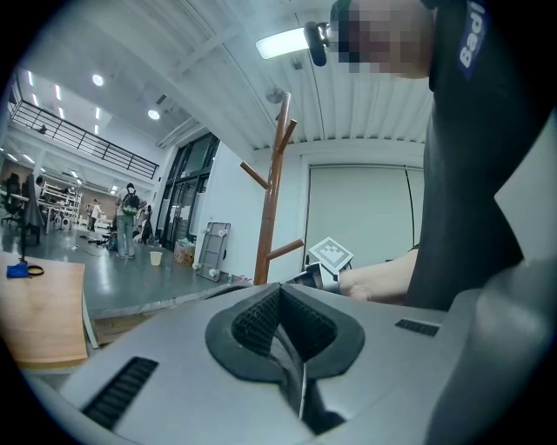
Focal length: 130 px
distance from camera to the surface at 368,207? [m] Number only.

1.85

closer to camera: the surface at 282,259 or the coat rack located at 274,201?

coat rack located at 274,201

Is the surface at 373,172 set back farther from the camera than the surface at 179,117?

no

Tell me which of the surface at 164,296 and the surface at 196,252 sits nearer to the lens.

surface at 164,296

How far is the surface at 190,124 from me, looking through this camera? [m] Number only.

3.51

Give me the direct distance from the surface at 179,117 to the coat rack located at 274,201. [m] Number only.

5.84

